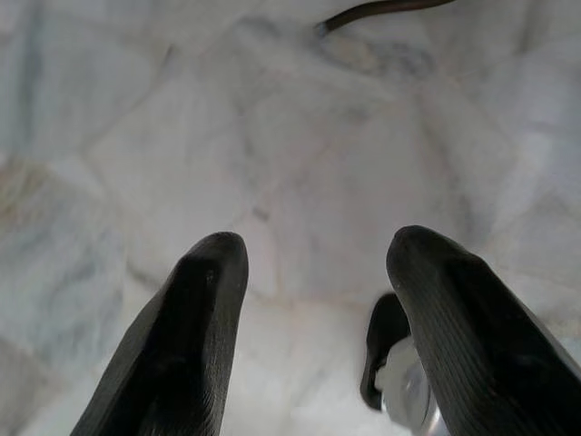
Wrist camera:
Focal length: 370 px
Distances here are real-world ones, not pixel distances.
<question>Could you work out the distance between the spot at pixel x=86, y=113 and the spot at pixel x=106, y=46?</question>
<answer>155 mm</answer>
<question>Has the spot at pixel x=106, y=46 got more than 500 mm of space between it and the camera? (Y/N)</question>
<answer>Y</answer>
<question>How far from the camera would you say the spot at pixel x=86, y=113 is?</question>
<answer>807 mm</answer>
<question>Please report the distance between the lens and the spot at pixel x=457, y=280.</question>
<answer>69 mm</answer>
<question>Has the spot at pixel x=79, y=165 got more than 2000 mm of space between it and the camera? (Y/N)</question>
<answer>N</answer>
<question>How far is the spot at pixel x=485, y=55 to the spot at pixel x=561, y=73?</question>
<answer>165 mm</answer>
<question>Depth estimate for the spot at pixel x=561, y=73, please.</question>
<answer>772 mm</answer>
